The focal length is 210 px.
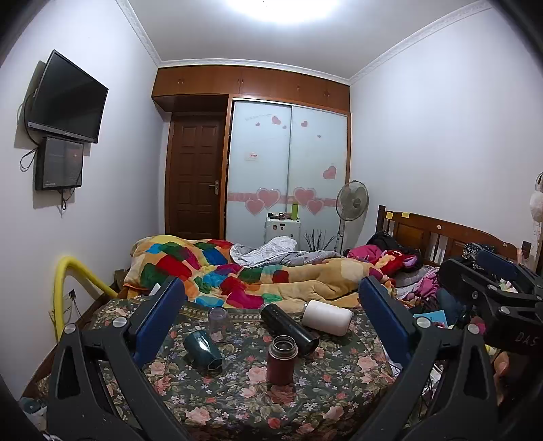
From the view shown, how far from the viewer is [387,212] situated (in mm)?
1677

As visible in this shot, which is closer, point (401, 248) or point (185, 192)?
point (401, 248)

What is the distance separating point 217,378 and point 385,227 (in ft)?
6.00

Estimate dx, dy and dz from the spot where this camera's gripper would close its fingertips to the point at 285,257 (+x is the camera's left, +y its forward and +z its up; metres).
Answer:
(-0.073, 0.996, -0.176)

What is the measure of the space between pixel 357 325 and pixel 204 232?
8.770 ft

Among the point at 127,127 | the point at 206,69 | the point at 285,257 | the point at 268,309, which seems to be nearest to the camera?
the point at 268,309

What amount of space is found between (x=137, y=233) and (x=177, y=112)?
1838 mm

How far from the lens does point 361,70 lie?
1.89 m

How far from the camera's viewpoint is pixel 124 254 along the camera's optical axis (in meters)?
1.71

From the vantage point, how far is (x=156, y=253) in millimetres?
921

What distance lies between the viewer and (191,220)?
2.89 m

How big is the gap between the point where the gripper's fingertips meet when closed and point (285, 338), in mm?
314

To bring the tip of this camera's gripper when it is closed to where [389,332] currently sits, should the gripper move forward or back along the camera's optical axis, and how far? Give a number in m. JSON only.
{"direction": "back", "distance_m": 0.052}

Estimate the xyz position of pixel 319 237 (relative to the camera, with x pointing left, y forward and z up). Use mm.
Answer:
(-581, 2541, -232)

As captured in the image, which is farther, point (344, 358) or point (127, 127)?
point (127, 127)

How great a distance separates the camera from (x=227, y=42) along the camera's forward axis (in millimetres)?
1597

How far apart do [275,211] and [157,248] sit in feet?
5.33

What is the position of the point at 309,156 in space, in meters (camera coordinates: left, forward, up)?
(-0.444, 2.403, 0.747)

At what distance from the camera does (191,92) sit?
6.588 feet

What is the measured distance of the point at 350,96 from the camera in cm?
233.9

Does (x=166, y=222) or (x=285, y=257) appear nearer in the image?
(x=285, y=257)

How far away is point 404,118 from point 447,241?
3.651 feet

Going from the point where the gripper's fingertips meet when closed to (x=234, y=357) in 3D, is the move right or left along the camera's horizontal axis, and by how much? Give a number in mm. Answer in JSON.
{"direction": "left", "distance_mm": 93}

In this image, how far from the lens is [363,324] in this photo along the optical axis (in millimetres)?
608

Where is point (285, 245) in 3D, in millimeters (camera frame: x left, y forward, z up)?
(-88, 1333, -170)

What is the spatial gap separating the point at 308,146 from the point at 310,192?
1.841 feet

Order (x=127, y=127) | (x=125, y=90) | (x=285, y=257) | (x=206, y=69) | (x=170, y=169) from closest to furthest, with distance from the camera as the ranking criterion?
1. (x=285, y=257)
2. (x=125, y=90)
3. (x=127, y=127)
4. (x=206, y=69)
5. (x=170, y=169)
